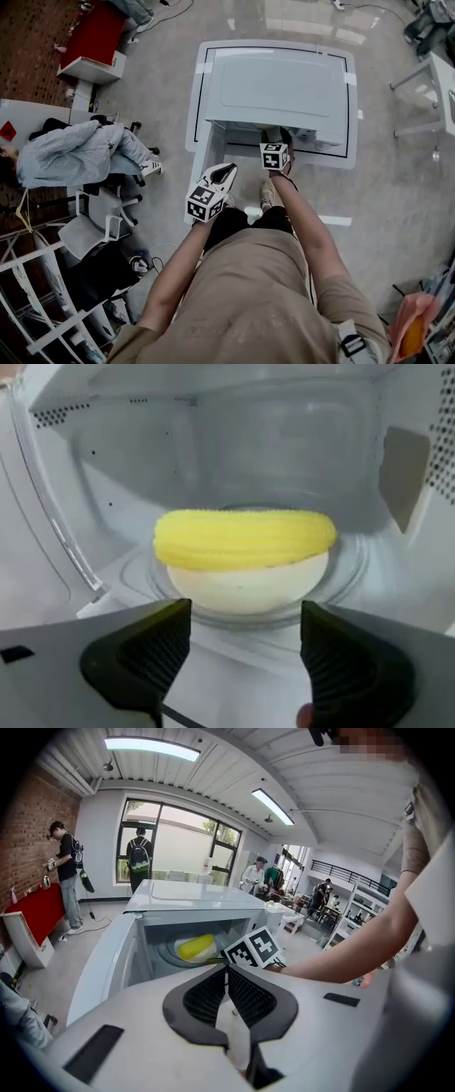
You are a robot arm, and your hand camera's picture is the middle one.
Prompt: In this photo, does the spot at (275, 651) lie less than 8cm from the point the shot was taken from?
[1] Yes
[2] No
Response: 2

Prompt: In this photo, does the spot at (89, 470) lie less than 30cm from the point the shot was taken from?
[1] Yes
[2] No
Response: 1

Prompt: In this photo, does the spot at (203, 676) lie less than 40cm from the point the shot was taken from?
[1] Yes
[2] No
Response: 1

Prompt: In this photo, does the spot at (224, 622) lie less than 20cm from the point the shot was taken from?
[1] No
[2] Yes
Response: 2

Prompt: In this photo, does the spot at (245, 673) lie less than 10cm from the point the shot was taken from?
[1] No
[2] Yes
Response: 1

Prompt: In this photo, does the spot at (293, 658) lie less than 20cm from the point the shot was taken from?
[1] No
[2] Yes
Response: 2

